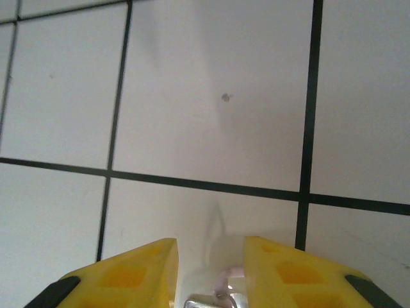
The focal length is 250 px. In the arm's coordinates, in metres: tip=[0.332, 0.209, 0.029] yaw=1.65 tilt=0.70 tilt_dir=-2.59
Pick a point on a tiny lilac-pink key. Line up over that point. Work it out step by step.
Tiny lilac-pink key: pixel (218, 292)
Going straight down, the gripper lands at: (226, 241)
Offset right in the picture ≈ -0.004 m
Offset up in the picture ≈ -0.023 m
Picture right, in the arm's axes = (cos(yaw), sin(yaw)) = (cos(1.65), sin(1.65)) = (-0.079, 0.997)
Picture up, in the arm's axes = (-sin(yaw), cos(yaw)) = (-0.997, -0.079)
Move = offset right * picture right + offset up * picture up = -0.004 * (-0.079, 0.997) + (-0.023) * (-0.997, -0.079) = (0.023, -0.002) m
New position = tip + move = (0.332, 0.209) + (0.023, -0.002) = (0.355, 0.207) m
Length of the move = sqrt(0.023^2 + (-0.002)^2) = 0.023 m
Already lined up (within 0.02 m)? 0.023 >= 0.02, so no
